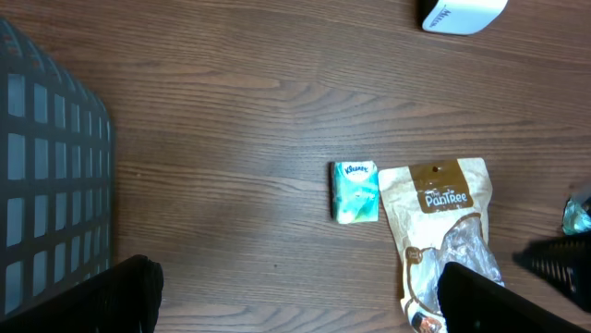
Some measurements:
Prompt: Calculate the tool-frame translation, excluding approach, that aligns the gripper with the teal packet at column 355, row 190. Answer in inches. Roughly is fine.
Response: Right: 3 inches / down: 4 inches.

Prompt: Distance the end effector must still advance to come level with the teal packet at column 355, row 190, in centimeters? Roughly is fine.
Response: 24 centimeters.

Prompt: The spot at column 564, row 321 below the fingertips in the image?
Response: Yes.

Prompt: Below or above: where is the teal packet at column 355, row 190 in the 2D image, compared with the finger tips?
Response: Above.

